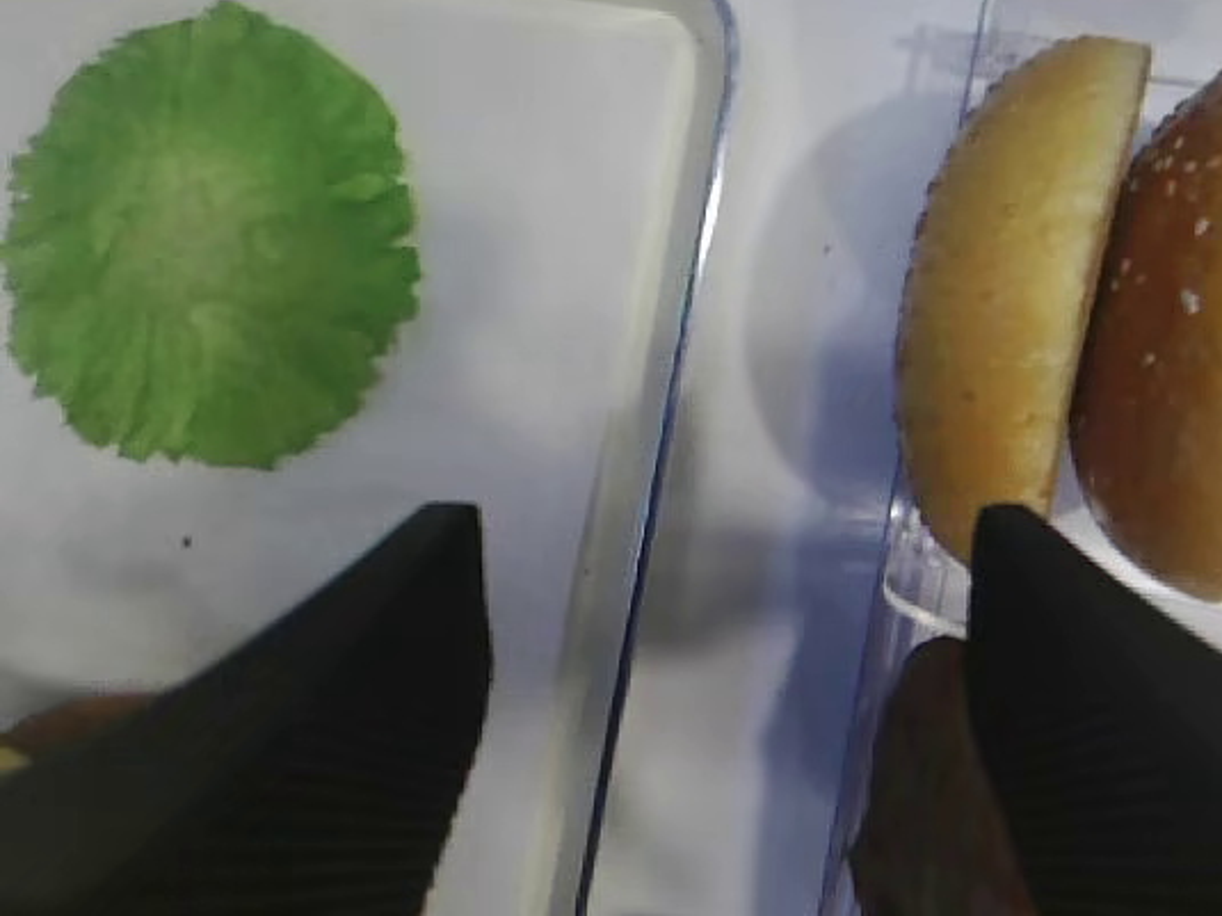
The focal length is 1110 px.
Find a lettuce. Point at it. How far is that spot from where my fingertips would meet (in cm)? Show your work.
Where the fingertips would meet: at (733, 562), depth ≈ 12.2 cm
Lettuce: at (211, 259), depth ≈ 28.9 cm
Forward = object depth - fingertip depth = 28.9 - 12.2 = 16.7 cm
Right of the fingertips ≈ -13.5 cm
Down from the fingertips ≈ -4.4 cm
Total distance = √(forward² + right² + down²) = √(16.7² + (-13.5)² + (-4.4)²) = 21.9 cm
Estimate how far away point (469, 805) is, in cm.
27.5
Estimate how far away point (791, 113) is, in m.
0.266
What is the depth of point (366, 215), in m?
0.281
